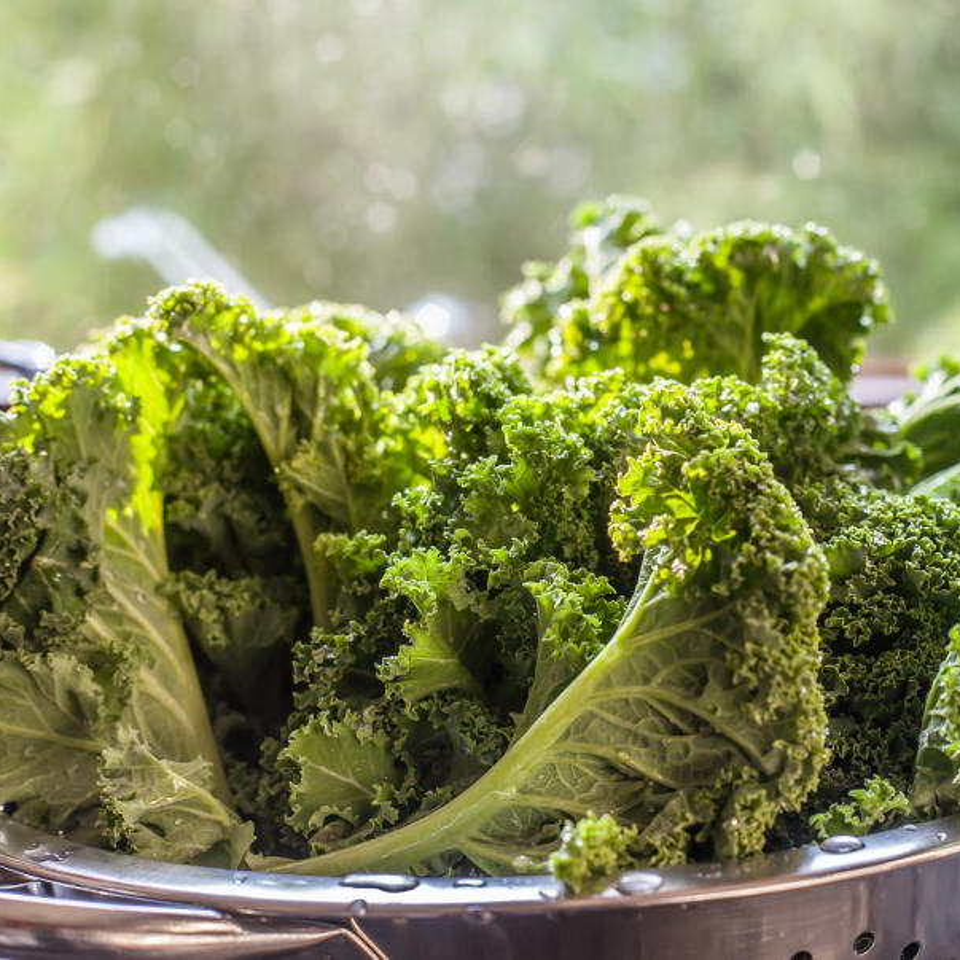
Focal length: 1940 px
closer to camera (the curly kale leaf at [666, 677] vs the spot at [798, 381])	The curly kale leaf at [666, 677].
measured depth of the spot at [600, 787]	46 centimetres.
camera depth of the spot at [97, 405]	52 centimetres.
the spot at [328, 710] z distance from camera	49 centimetres.
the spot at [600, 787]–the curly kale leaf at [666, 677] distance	3 centimetres.
